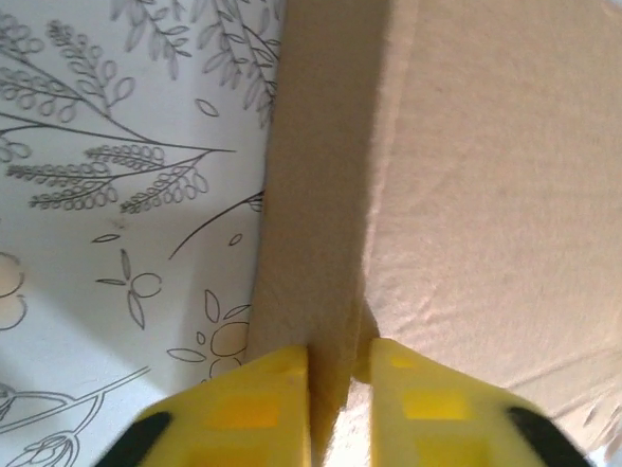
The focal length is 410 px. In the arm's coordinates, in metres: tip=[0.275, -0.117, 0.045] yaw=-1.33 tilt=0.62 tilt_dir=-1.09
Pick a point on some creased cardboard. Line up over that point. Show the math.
Creased cardboard: pixel (468, 167)
Where the gripper would land: (337, 362)
Gap right in the image: about 0.069 m
Gap up in the image: about 0.033 m
Image right, in the arm's axes = (cos(yaw), sin(yaw)) = (cos(-1.33), sin(-1.33)) = (0.238, -0.971)
Image up, in the arm's axes = (-sin(yaw), cos(yaw)) = (0.971, 0.238)
Move = gap right * image right + gap up * image up = 0.069 * (0.238, -0.971) + 0.033 * (0.971, 0.238) = (0.048, -0.059) m
New position = tip + move = (0.275, -0.117) + (0.048, -0.059) = (0.323, -0.176) m
Distance to move = sqrt(0.048^2 + (-0.059)^2) = 0.076 m
Already lined up (within 0.02 m)? 0.076 >= 0.02, so no
